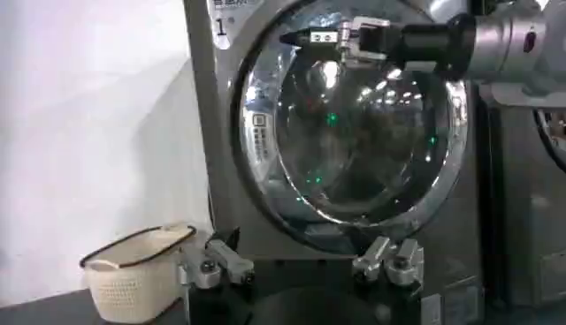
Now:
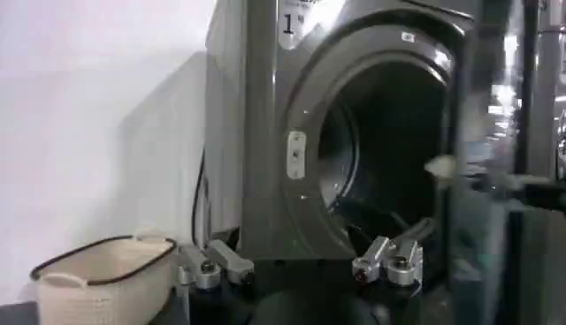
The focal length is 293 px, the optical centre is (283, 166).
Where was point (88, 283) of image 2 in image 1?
[120, 266]
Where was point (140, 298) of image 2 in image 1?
[165, 275]
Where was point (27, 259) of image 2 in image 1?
[81, 251]
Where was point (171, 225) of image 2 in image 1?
[192, 216]
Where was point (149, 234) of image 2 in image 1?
[175, 224]
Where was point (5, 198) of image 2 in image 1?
[58, 208]
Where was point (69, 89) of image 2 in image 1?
[89, 111]
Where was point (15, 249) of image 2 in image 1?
[72, 247]
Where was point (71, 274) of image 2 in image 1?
[108, 260]
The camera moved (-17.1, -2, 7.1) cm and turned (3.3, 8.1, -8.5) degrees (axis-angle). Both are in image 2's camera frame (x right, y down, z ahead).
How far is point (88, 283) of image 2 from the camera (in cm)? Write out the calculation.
Match in image 1: (120, 266)
Lens distortion: small
Without the rotation = (120, 266) rotated by (-3.3, -8.1, 8.5) degrees = (40, 265)
Disparity in x = 40 - 88 = -48 px
Pixels from centre = 40 - 283 = -243 px
Depth = (focal length * move right - pixels from centre * move ahead) / disparity = (293 * (-17.1) - (-243) * 7.1) / (-48) = (-5010.3 - (-1725.3)) / (-48) = -3285 / (-48) = 68.4 cm
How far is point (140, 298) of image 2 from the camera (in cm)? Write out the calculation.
Match in image 1: (165, 275)
Lens distortion: small
Without the rotation = (165, 275) rotated by (-3.3, -8.1, 8.5) degrees = (92, 280)
Disparity in x = 92 - 140 = -48 px
Pixels from centre = 92 - 283 = -191 px
Depth = (focal length * move right - pixels from centre * move ahead) / disparity = (293 * (-17.1) - (-191) * 7.1) / (-48) = (-5010.3 - (-1356.1)) / (-48) = -3654.2 / (-48) = 76.1 cm
